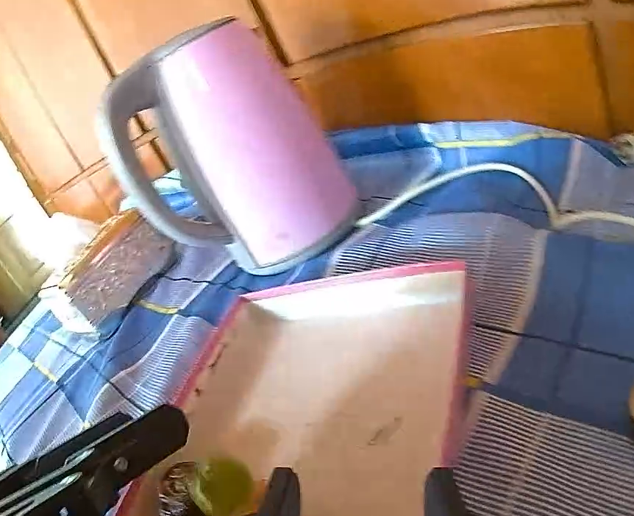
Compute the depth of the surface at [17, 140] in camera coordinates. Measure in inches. approximately 46.7 inches
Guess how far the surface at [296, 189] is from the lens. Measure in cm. approximately 40.6 centimetres
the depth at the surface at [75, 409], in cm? approximately 42.4 centimetres
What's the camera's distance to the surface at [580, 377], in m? approximately 0.210 metres
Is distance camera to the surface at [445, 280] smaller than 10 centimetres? nope
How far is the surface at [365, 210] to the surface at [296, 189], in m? approximately 0.092 metres
